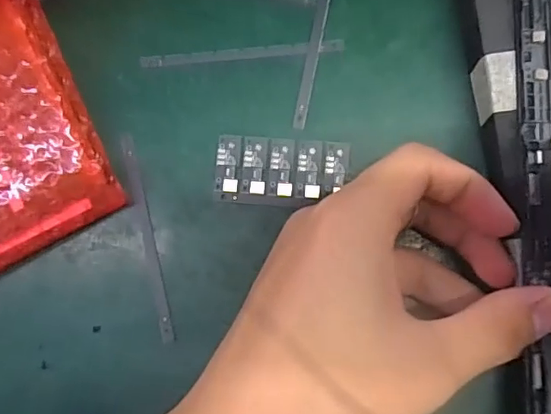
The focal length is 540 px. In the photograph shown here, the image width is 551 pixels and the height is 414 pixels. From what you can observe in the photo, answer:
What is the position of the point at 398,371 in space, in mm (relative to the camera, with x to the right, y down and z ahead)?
(37, 49, 167)

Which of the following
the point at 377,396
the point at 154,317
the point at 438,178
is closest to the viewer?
the point at 377,396

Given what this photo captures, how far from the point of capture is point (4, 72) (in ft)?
0.755

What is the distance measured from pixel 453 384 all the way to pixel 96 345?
0.491 ft

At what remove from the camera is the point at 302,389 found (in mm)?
158

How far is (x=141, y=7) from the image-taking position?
0.253 m

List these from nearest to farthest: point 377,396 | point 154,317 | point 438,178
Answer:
point 377,396, point 438,178, point 154,317

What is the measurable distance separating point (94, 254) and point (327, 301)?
12.5 centimetres

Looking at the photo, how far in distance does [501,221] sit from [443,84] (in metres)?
0.072

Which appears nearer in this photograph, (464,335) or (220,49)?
(464,335)

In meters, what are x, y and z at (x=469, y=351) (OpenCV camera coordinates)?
(0.063, 0.047, 0.179)

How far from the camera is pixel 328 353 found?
161 mm

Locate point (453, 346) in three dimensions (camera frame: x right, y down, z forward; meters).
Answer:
(0.057, 0.045, 0.177)

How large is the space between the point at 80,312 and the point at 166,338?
1.57 inches

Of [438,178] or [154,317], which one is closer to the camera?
[438,178]

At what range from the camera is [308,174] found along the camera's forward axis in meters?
0.237

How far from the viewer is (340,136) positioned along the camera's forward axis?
9.38 inches

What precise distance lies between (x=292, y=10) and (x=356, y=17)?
2.9 centimetres

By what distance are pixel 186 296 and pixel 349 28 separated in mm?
141

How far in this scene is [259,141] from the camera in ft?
0.790

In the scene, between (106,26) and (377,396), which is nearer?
(377,396)

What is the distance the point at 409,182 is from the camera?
0.618 ft

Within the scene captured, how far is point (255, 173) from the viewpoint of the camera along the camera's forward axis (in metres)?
0.239
